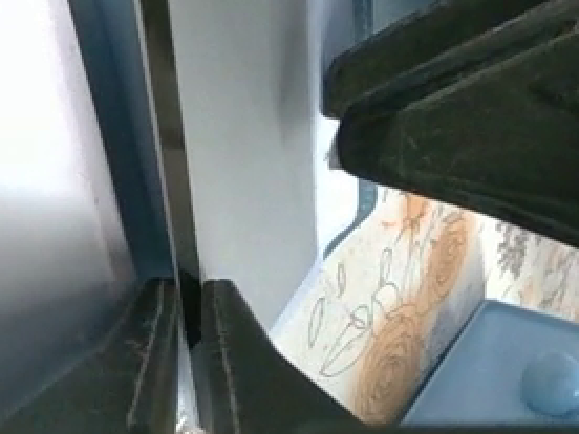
Operator: Guess how far point (x=460, y=185) is from the lens. (in inches) A rough figure will do. Digits only.
Robot: 6
Operator: What's the depth of point (x=464, y=273) in this frame in inches? A rough figure will do. Digits only.
Robot: 12
Operator: Out of point (x=573, y=76) and point (x=267, y=363), which is closer in?
Robot: point (x=267, y=363)
Operator: what depth is point (x=447, y=256) at
(in inches) A rough figure will do. Digits only.
Robot: 11
Operator: Give me the depth of point (x=357, y=340). (in inches) A rough figure will do. Digits only.
Robot: 10
Operator: Less than 5.3 inches from the camera: is that where point (x=240, y=355) is? (Y/N)
Robot: Y
